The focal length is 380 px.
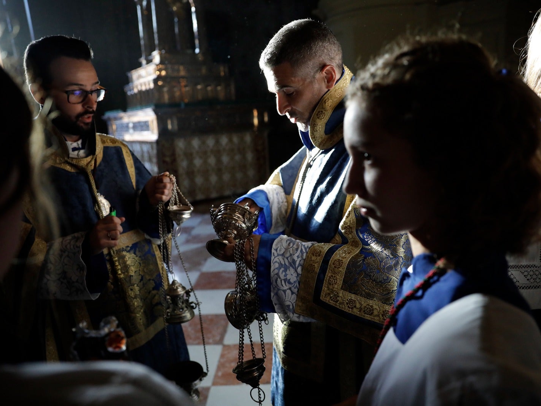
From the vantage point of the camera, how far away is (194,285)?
334 cm

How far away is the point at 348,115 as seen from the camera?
623mm

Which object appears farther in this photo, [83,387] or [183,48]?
[183,48]

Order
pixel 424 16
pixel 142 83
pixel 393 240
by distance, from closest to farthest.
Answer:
pixel 393 240 < pixel 424 16 < pixel 142 83

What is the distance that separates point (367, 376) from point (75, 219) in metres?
1.17

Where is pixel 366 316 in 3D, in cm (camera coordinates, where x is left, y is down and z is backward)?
(-27, 32, -104)

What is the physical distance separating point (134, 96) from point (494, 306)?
280 inches

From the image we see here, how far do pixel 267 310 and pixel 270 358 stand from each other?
127cm

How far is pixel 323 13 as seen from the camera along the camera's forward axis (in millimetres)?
3793

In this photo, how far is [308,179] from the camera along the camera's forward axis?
1.39 metres

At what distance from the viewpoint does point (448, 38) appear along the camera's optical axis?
589 millimetres

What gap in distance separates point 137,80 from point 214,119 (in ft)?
5.43

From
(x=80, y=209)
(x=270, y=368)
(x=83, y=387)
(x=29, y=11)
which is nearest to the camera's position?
(x=83, y=387)

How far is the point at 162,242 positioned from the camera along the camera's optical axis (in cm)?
163

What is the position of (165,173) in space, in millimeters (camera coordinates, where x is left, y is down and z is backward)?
(396, -111, -1440)

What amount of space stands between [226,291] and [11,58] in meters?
2.70

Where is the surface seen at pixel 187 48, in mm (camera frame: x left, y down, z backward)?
(1398, -2614, -6433)

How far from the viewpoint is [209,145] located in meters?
6.10

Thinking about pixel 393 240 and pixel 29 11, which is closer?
pixel 393 240

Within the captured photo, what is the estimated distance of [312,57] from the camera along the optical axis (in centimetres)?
124

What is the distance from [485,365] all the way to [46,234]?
54.4 inches

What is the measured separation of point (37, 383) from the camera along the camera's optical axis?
33 centimetres
